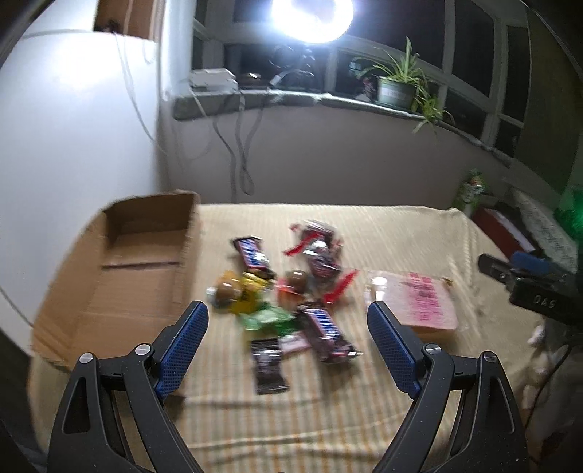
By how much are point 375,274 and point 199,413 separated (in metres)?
0.235

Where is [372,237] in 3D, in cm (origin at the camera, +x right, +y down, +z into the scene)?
(14.1, -0.3, 34.5)

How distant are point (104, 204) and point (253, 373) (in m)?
0.429

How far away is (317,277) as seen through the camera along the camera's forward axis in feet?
0.829

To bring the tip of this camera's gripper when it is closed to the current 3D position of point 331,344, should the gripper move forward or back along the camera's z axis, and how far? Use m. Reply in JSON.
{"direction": "forward", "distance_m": 0.048}

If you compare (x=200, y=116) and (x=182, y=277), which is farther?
(x=200, y=116)

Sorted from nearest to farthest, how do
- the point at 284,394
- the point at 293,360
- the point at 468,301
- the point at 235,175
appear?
the point at 284,394
the point at 293,360
the point at 468,301
the point at 235,175

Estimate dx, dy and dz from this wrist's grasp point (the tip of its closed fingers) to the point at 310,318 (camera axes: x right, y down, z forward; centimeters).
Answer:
(2.3, 4.2, 7.7)

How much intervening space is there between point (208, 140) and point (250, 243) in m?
0.484

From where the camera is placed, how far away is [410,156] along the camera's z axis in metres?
0.685

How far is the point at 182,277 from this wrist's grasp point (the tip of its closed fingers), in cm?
10.3

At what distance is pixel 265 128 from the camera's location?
597 millimetres

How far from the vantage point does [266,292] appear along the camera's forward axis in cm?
24.8

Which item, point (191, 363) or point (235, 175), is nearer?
point (191, 363)

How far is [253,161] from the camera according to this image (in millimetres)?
657

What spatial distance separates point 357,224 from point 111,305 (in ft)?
1.279

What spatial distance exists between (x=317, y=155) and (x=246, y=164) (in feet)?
0.746

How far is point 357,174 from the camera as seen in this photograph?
2.342ft

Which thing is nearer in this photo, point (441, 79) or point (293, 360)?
point (293, 360)

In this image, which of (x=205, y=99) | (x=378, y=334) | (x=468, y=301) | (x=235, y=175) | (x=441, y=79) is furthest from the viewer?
(x=441, y=79)

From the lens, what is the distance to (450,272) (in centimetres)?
28.4

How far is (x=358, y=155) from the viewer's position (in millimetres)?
674

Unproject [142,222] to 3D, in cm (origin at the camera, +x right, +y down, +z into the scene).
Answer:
(-23.2, -2.8, 30.4)

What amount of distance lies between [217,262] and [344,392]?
0.215 m

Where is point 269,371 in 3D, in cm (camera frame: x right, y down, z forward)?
(-1.5, 11.5, 17.0)

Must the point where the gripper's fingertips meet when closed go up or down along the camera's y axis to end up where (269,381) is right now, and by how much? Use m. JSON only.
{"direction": "down", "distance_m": 0.089}

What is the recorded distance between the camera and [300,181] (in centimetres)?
71.1
